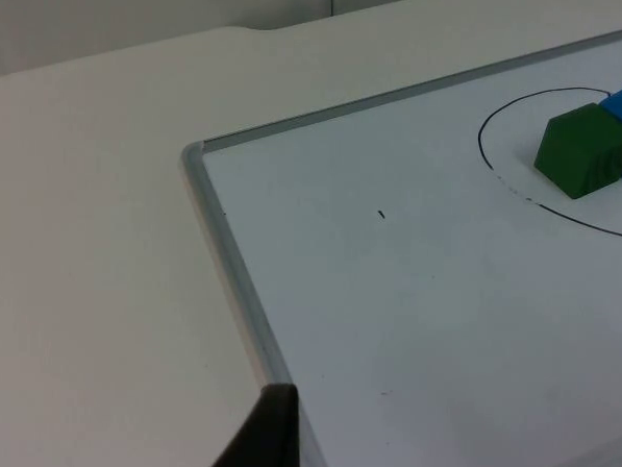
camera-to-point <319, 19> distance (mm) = 814
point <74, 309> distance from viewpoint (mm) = 468
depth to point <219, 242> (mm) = 510
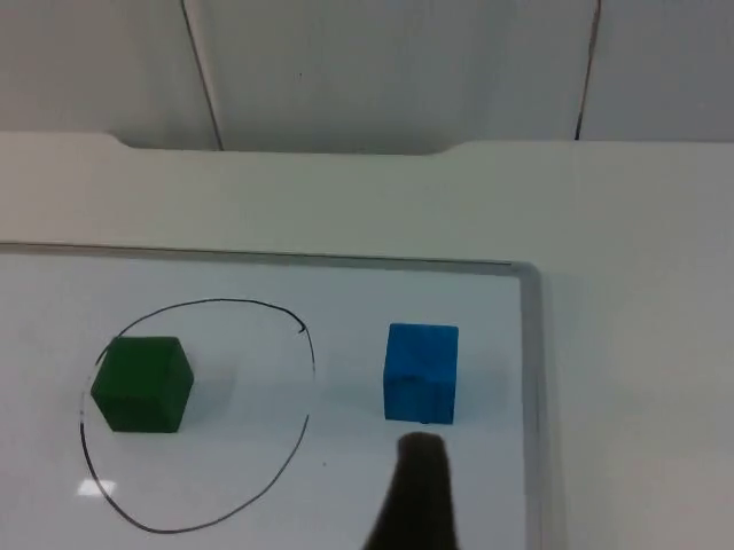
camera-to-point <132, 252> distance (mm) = 648
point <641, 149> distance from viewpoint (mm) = 706
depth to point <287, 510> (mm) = 454
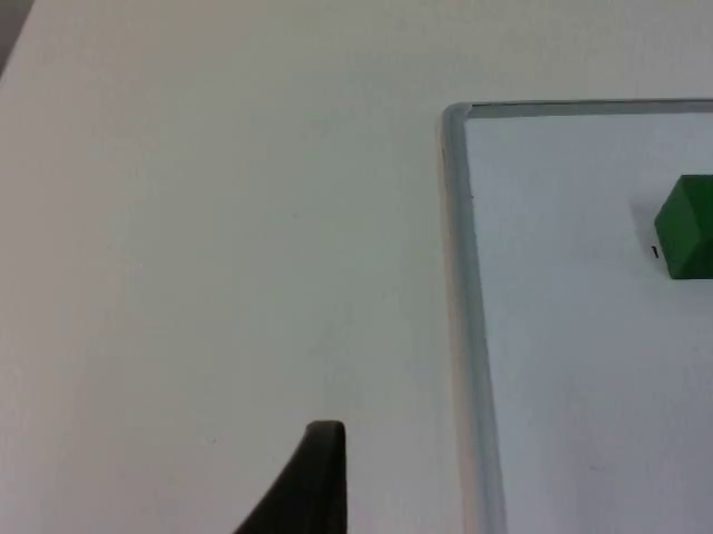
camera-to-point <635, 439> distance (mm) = 393
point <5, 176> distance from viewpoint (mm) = 504
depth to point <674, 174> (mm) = 507
